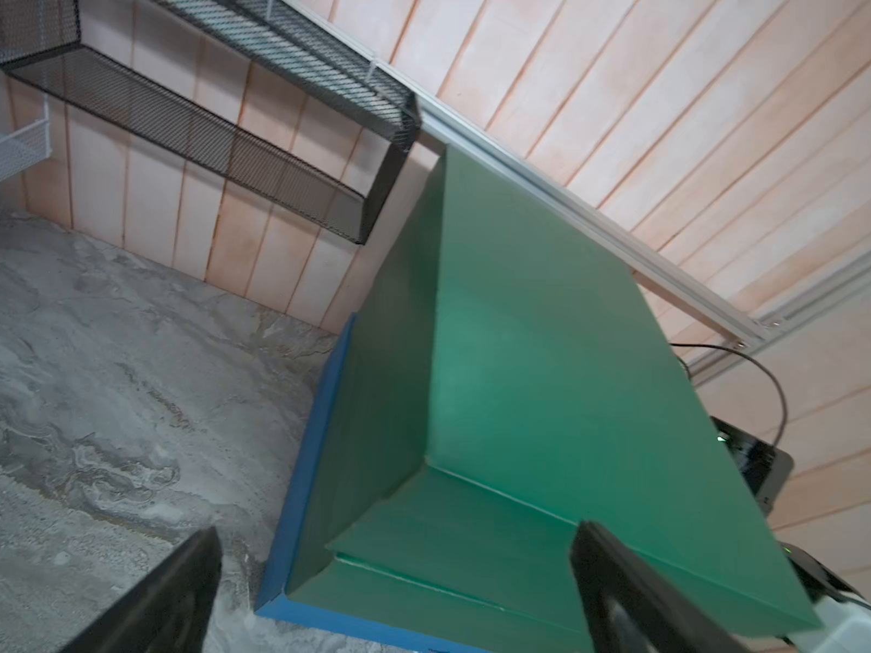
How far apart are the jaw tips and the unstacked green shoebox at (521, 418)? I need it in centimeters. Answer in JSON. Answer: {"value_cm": 10}
